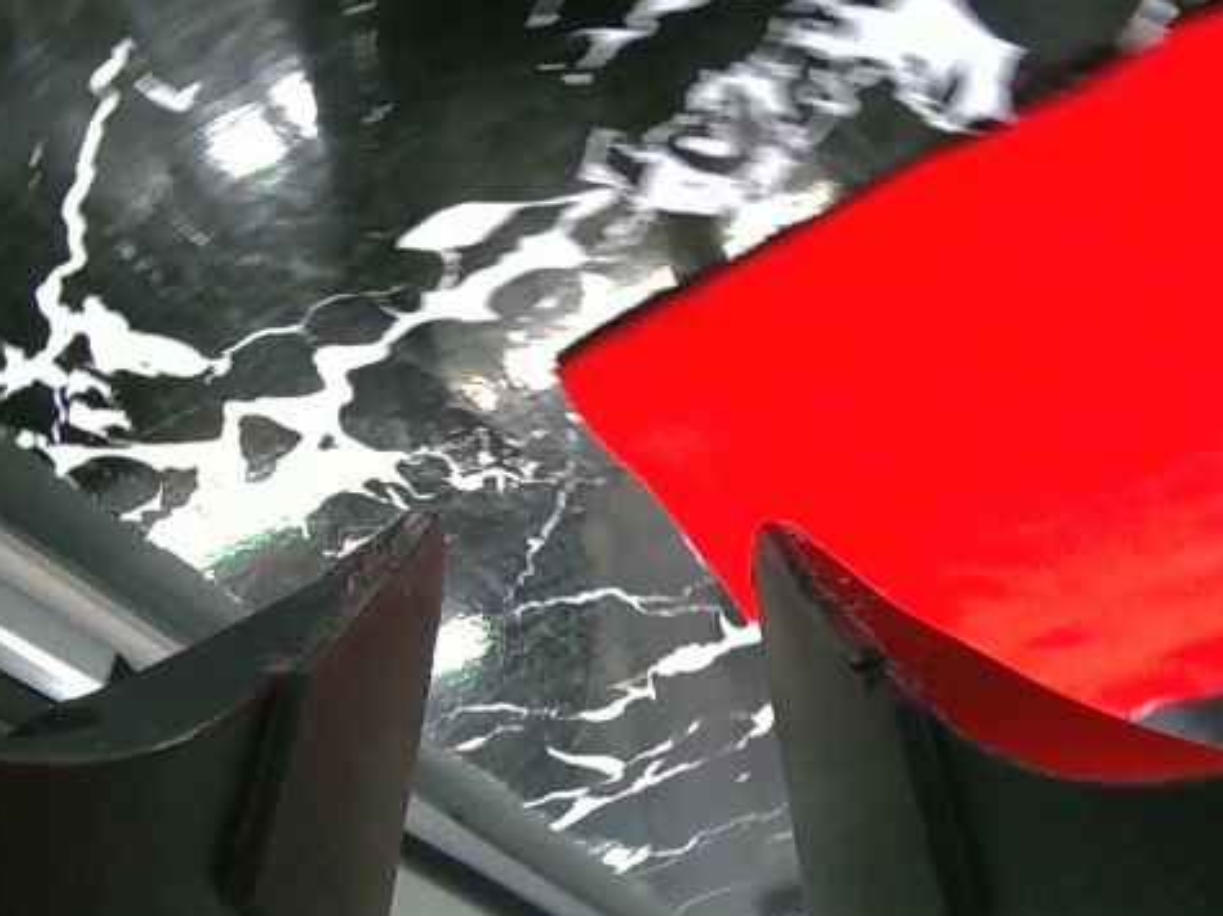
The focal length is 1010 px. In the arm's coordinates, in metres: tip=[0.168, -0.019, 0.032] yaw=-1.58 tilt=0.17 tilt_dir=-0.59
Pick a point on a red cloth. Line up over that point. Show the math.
Red cloth: at (1084, 383)
Spot straight below the gripper: (584, 431)
Error right in the picture ≈ 0.085 m
Error up in the picture ≈ 0.007 m
Picture right, in the arm's axes = (cos(yaw), sin(yaw)) = (cos(-1.58), sin(-1.58)) = (-0.009, -1.000)
Picture up, in the arm's axes = (-sin(yaw), cos(yaw)) = (1.000, -0.009)
Move = error right · picture right + error up · picture up = 0.085 · (-0.009, -1.000) + 0.007 · (1.000, -0.009) = (0.006, -0.085) m
New position = tip + move = (0.168, -0.019) + (0.006, -0.085) = (0.174, -0.104) m
Length of the move = √(0.006² + (-0.085)²) = 0.085 m
Lined up already (within 0.02 m)? 0.085 ≥ 0.02, so no
